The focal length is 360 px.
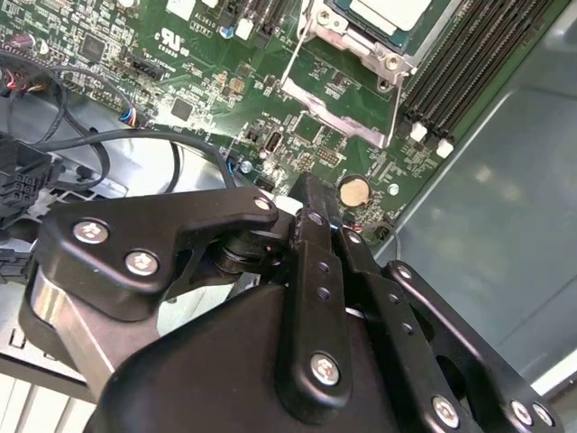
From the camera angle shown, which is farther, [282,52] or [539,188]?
[282,52]

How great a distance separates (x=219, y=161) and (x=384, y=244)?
0.432ft

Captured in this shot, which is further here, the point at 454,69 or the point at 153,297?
the point at 454,69

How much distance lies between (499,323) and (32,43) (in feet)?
0.92

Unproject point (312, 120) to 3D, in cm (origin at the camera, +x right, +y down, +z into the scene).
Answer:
(1.6, -6.0, 22.6)

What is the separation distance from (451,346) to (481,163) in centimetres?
14.4

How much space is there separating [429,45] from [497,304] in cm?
14.7

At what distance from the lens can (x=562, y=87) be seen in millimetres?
177

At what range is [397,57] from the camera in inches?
7.98

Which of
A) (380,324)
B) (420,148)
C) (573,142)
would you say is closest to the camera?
(380,324)

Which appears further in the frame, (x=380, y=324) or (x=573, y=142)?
(x=573, y=142)

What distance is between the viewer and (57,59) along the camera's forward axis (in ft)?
0.69

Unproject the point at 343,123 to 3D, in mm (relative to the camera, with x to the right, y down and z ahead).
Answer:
(35, -58, 225)

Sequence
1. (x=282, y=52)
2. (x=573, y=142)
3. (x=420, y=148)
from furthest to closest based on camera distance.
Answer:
(x=420, y=148), (x=282, y=52), (x=573, y=142)

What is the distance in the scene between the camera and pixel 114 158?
250 mm

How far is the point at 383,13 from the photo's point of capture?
0.19 m

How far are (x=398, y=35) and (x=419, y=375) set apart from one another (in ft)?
0.61

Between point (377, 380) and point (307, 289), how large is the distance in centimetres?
2.4

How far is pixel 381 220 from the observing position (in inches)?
10.18

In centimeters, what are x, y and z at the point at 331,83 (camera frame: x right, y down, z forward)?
(2.7, -8.0, 21.6)

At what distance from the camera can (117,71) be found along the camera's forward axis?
21.2 centimetres

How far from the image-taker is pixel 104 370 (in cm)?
6.0

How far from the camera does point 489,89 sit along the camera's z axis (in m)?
0.22
